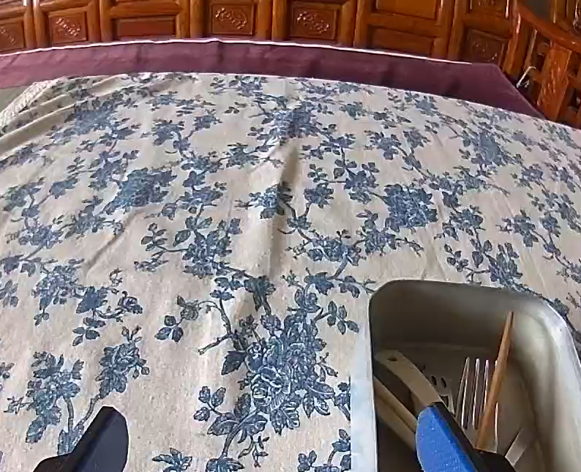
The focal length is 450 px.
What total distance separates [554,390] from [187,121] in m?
0.423

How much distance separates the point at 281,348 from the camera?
259 mm

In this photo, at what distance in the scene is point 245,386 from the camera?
0.775 ft

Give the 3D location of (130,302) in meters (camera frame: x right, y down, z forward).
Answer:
(-0.103, 0.042, 0.276)

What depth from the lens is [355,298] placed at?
294 mm

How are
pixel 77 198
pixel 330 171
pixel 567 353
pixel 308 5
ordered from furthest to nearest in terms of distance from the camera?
pixel 308 5, pixel 330 171, pixel 77 198, pixel 567 353

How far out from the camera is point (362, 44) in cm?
114.3

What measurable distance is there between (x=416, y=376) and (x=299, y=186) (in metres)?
0.208

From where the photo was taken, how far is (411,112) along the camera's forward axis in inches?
21.29

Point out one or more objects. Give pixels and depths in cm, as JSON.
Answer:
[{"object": "tray", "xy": [421, 293], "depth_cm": 23.7}]

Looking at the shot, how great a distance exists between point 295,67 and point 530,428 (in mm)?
880

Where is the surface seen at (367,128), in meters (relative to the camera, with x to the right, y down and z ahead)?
(0.086, -0.121, 0.489)

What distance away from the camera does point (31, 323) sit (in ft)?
0.832

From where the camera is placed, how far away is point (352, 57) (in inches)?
40.37

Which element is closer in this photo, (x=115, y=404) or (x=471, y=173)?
(x=115, y=404)

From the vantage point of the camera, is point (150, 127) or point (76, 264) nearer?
point (76, 264)

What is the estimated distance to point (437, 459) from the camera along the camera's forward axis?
0.100 m

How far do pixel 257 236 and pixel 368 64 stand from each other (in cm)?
80.8
